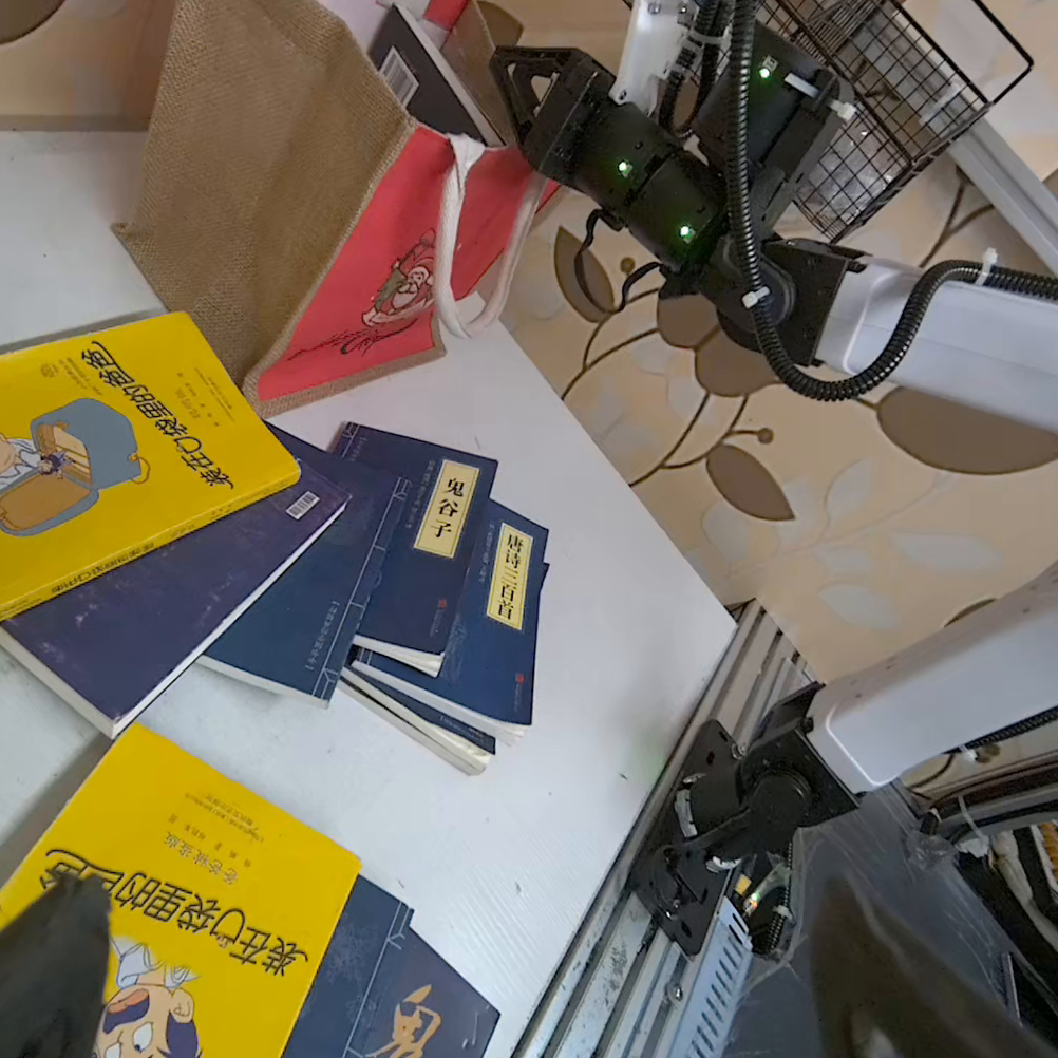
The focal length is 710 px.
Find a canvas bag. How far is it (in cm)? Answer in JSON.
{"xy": [310, 215], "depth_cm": 46.3}
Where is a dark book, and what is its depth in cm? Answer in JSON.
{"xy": [283, 646], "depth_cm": 42.8}
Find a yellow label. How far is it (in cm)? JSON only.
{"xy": [445, 514], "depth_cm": 53.0}
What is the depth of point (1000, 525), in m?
0.662
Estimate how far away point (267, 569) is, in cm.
44.1
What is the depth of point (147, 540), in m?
0.408
